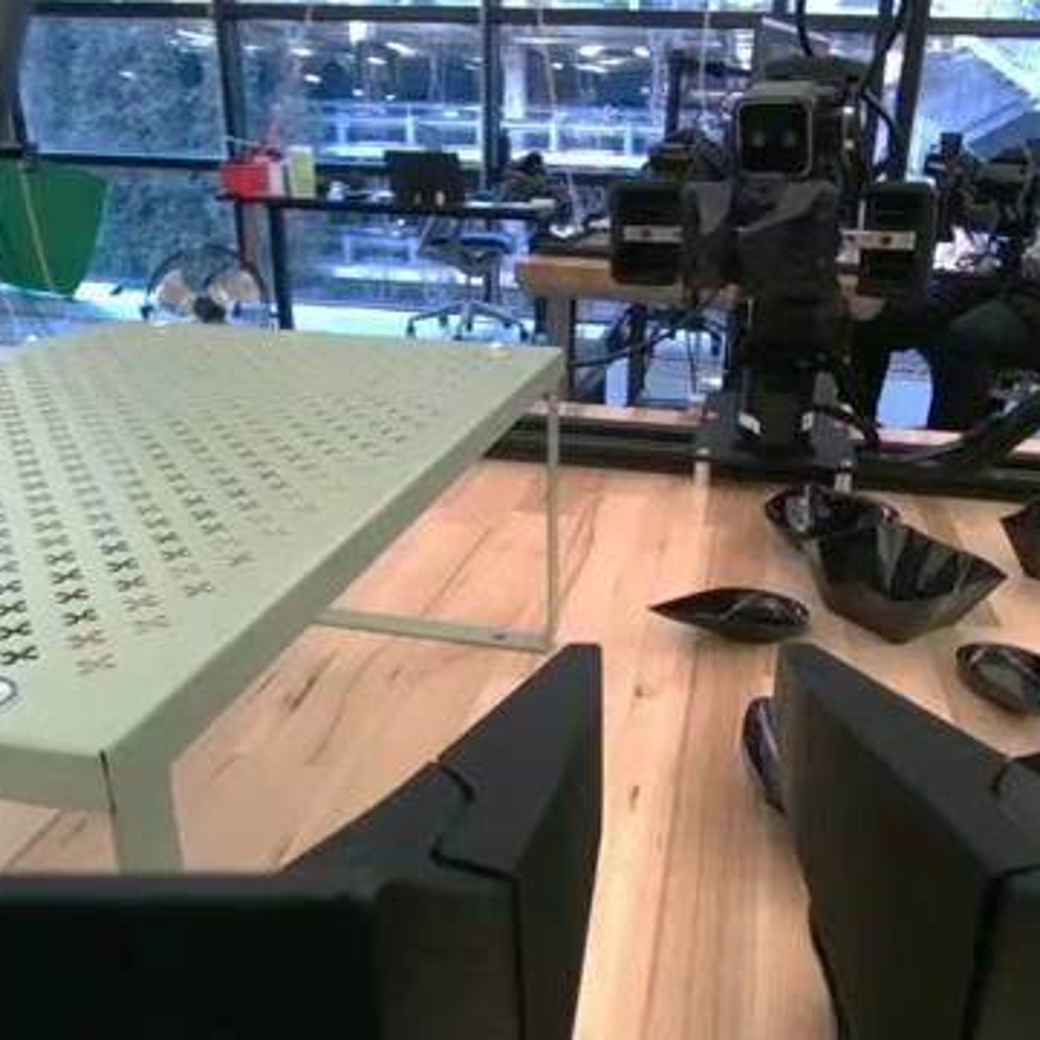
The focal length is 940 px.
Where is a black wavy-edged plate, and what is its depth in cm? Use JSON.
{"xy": [749, 616], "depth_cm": 49.2}
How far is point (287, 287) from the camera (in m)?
3.81
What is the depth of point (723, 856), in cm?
34.5
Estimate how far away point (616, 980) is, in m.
0.29
